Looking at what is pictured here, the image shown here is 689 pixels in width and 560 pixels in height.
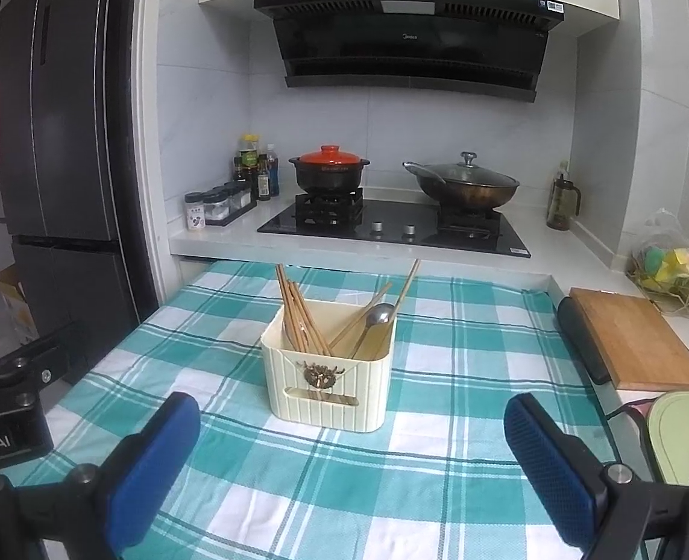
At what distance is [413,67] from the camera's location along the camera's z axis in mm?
1066

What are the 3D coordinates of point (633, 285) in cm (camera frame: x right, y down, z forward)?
(73.7, 1.1, 73.7)

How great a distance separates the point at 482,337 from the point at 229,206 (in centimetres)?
84.2

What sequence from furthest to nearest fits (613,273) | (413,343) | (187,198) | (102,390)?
(187,198)
(613,273)
(413,343)
(102,390)

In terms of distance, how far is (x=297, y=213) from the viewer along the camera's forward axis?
1.100 metres

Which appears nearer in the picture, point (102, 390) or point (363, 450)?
point (363, 450)

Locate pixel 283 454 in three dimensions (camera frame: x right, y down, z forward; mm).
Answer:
(-78, 218, 425)

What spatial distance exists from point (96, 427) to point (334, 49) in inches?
47.02

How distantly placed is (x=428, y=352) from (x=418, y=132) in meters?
0.926

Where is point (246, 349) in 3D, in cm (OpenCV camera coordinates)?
(-17.0, 12.0, 62.4)

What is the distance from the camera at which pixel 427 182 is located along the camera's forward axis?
99.6 cm

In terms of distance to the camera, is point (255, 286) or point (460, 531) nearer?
point (460, 531)

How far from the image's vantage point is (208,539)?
306 millimetres

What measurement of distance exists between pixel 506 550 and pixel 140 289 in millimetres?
1089

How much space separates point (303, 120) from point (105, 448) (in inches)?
49.70

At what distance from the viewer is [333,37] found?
100.6 cm

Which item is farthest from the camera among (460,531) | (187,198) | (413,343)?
(187,198)

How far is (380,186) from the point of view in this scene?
1374 millimetres

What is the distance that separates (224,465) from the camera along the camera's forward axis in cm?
40.1

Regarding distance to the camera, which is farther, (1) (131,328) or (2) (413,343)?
(1) (131,328)

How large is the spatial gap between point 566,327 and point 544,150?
83.5cm

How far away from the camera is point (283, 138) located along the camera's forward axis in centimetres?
136.6

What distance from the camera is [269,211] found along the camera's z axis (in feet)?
3.933
